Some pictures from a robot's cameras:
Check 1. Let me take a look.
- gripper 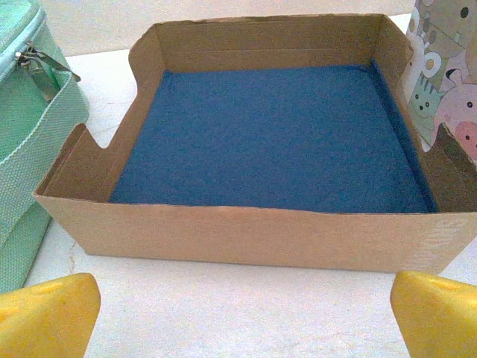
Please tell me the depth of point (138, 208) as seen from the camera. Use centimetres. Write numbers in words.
thirteen centimetres

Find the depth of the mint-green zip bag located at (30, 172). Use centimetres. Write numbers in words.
sixteen centimetres

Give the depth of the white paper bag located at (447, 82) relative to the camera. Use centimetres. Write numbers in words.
eighteen centimetres

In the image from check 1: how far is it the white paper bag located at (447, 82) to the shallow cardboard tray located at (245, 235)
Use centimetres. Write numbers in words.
sixteen centimetres

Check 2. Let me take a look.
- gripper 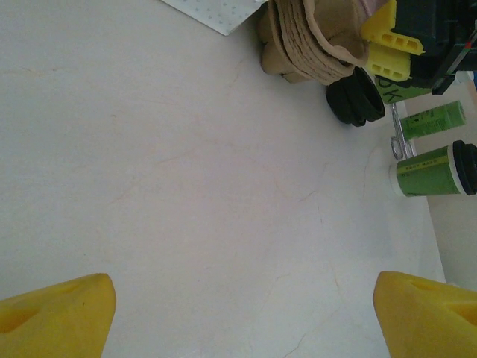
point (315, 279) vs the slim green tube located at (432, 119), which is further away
the slim green tube located at (432, 119)

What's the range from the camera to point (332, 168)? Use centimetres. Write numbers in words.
thirty-nine centimetres

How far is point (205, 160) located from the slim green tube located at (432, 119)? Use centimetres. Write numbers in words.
fifty-four centimetres

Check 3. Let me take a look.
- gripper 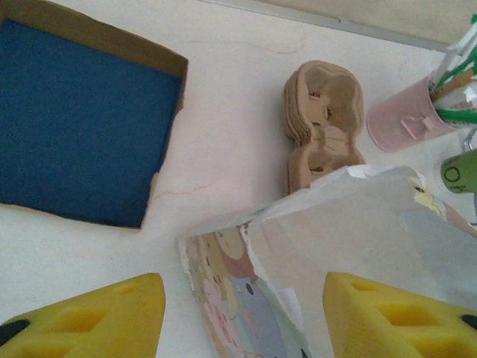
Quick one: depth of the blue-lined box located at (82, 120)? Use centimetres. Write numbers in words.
thirty-four centimetres

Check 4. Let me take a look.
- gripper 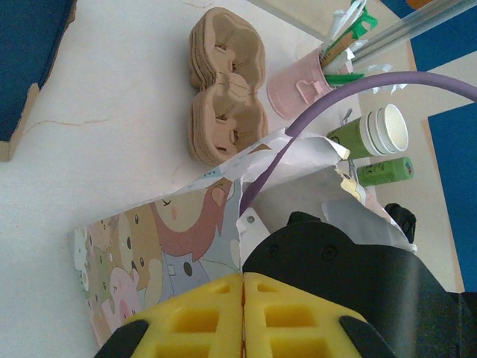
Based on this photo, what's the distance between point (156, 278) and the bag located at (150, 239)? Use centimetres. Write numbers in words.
two centimetres

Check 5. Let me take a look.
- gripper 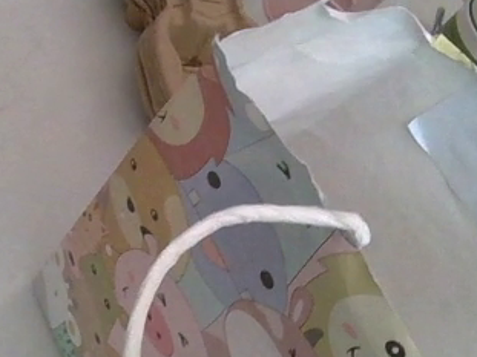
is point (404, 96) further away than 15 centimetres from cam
yes

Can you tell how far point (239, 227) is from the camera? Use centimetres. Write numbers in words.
twenty centimetres

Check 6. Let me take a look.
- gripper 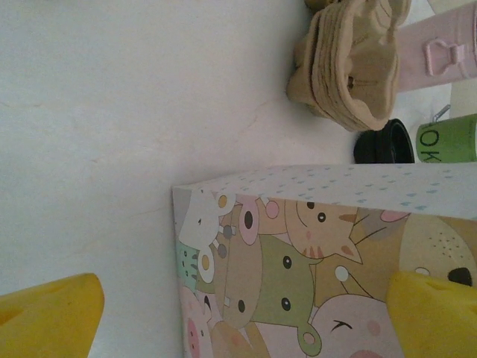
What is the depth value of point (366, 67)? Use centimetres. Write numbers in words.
thirty centimetres

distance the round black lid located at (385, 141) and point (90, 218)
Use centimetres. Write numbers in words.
thirty-two centimetres

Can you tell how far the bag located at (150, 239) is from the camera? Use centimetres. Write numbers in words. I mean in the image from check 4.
sixteen centimetres

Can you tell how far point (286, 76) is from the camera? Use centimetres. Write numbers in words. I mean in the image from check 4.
fifty centimetres

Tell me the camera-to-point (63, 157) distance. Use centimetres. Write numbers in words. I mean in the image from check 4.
thirty-one centimetres

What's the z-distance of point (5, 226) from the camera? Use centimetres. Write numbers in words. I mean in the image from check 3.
thirty centimetres

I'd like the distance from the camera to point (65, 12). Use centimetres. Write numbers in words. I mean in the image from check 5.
forty-eight centimetres

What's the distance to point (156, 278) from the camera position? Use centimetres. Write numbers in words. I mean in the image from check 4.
sixteen centimetres

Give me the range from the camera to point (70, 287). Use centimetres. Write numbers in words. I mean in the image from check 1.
eight centimetres

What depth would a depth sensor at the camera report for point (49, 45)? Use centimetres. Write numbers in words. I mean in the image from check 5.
forty-six centimetres

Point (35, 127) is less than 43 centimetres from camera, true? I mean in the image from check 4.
yes

